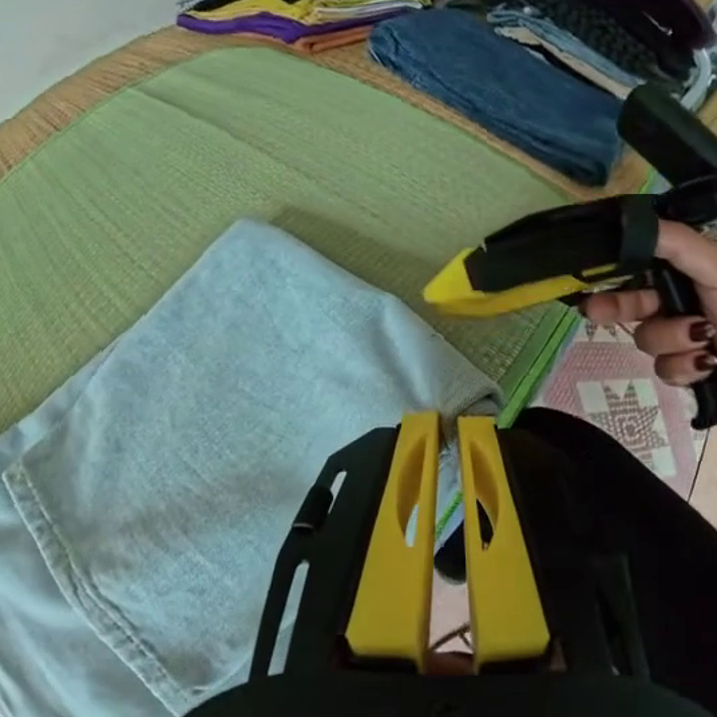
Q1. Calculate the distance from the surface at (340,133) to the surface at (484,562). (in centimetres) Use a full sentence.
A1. A straight line from the surface at (340,133) to the surface at (484,562) would be 44.2 cm long.

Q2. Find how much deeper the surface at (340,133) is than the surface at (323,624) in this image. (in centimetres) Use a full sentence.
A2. The front-to-back separation from the surface at (323,624) back to the surface at (340,133) is 33.3 cm.

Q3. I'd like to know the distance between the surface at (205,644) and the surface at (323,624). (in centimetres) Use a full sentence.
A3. distance from the surface at (205,644) to the surface at (323,624) is roughly 15.5 cm

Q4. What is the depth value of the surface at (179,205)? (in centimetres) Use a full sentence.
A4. The distance between the lens and the surface at (179,205) is 33.2 cm.

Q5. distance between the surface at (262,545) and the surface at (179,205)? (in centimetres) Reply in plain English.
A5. Straight-line distance, the surface at (262,545) to the surface at (179,205): 30.5 cm.

